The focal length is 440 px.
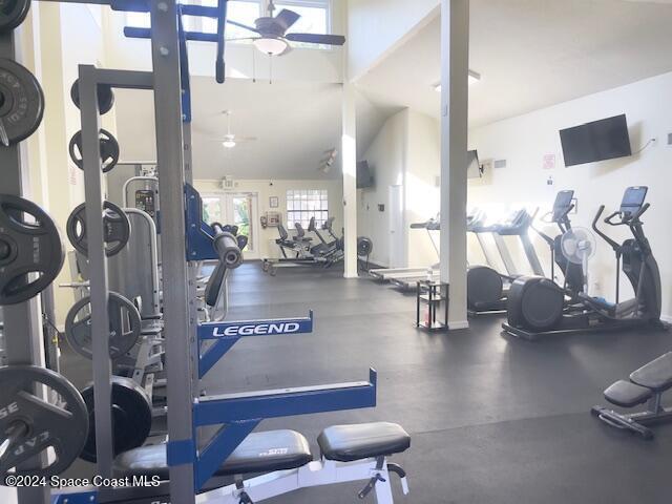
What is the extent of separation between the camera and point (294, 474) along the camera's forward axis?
1.71 m

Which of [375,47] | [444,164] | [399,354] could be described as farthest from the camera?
[375,47]

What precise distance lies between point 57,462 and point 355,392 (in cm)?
97

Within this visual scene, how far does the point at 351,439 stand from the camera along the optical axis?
1705 mm

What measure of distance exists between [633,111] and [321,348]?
464 cm

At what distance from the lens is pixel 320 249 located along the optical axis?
10.9 m

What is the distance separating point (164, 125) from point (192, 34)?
1.02 m

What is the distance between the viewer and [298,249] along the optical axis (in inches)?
450

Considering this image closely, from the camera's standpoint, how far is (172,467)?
1389 millimetres

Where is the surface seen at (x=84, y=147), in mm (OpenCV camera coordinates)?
(-855, -355, 1513)

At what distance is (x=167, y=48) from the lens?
50.4 inches

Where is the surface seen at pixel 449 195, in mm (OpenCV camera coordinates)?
(1255, -619, 4902)

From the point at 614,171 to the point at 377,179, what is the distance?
5993 millimetres

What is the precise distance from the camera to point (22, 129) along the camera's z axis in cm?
126

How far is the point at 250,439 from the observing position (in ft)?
6.06

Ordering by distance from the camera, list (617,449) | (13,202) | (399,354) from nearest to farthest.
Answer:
1. (13,202)
2. (617,449)
3. (399,354)

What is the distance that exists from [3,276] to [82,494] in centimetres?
82

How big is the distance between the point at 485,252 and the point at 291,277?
3879 mm

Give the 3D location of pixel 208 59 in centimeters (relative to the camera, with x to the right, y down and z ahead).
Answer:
(-234, -354, 817)

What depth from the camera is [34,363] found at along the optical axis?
1.39 meters

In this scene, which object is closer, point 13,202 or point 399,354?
point 13,202

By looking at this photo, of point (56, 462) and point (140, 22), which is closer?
point (56, 462)

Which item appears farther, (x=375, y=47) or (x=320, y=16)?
(x=320, y=16)
